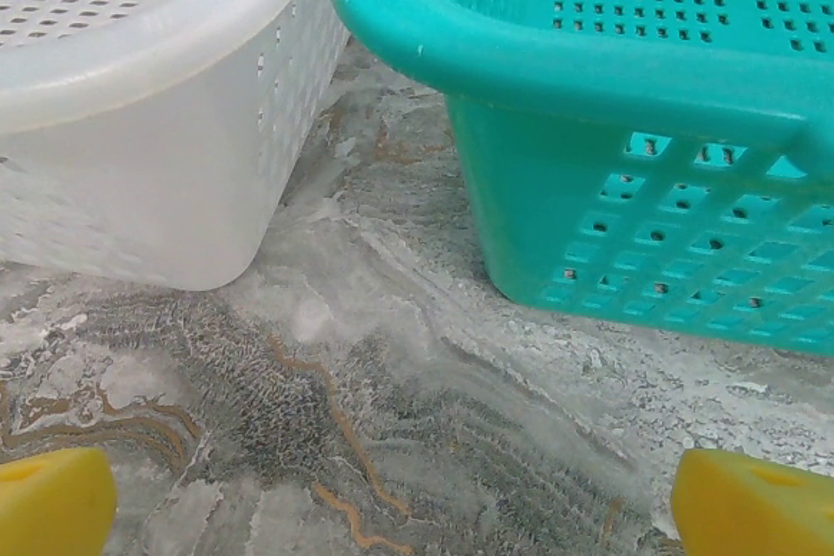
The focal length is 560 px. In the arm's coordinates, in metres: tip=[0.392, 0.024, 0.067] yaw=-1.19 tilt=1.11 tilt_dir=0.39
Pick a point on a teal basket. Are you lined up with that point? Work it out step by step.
Teal basket: at (635, 76)
Spot straight below the gripper: (394, 548)
Offset right in the picture ≈ 0.029 m
Offset up in the picture ≈ 0.027 m
Picture right, in the arm's axes = (cos(yaw), sin(yaw)) = (cos(-1.19), sin(-1.19)) = (0.372, -0.928)
Picture up, in the arm's axes = (-sin(yaw), cos(yaw)) = (0.928, 0.372)
Move = offset right × picture right + offset up × picture up = 0.029 × (0.372, -0.928) + 0.027 × (0.928, 0.372) = (0.036, -0.017) m
Goal = tip + move = (0.392, 0.024) + (0.036, -0.017) = (0.428, 0.007) m
Distance to move = √(0.036² + (-0.017)²) = 0.040 m
Lined up (within 0.02 m)? 0.040 ≥ 0.02, so no
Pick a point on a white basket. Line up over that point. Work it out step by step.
White basket: at (122, 79)
Spot straight below the gripper: (394, 548)
Offset right in the picture ≈ -0.033 m
Offset up in the picture ≈ 0.031 m
Picture right, in the arm's axes = (cos(yaw), sin(yaw)) = (cos(-1.19), sin(-1.19)) = (0.372, -0.928)
Picture up, in the arm's axes = (-sin(yaw), cos(yaw)) = (0.928, 0.372)
Move = offset right × picture right + offset up × picture up = -0.033 × (0.372, -0.928) + 0.031 × (0.928, 0.372) = (0.016, 0.042) m
Goal = tip + move = (0.392, 0.024) + (0.016, 0.042) = (0.408, 0.066) m
Distance to move = √(0.016² + 0.042²) = 0.045 m
Lined up before moving (within 0.02 m)? 0.045 ≥ 0.02, so no
